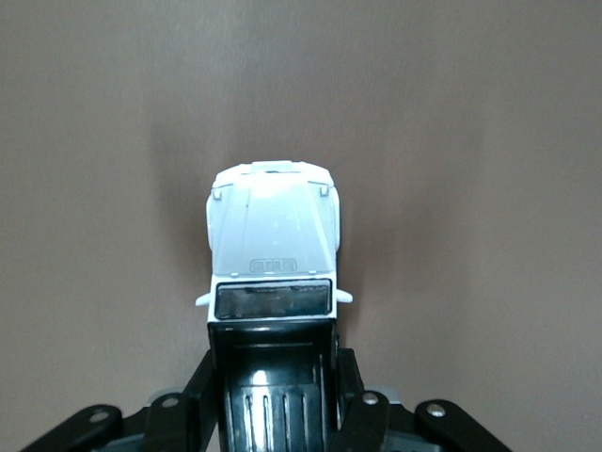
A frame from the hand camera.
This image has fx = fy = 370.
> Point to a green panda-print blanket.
No green panda-print blanket in this image
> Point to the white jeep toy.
(274, 236)
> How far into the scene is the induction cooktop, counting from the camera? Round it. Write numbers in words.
Not in this picture
